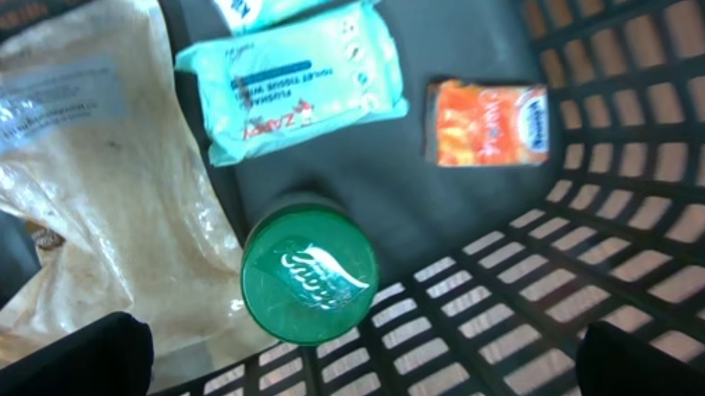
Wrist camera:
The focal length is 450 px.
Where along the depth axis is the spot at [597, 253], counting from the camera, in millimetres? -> approximately 228 mm
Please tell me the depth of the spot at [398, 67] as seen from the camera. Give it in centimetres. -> approximately 28 cm
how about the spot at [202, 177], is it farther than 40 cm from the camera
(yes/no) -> no
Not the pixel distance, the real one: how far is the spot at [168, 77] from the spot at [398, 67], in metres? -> approximately 0.14 m
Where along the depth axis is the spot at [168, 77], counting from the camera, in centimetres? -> approximately 26 cm
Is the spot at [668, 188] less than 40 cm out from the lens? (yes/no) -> yes
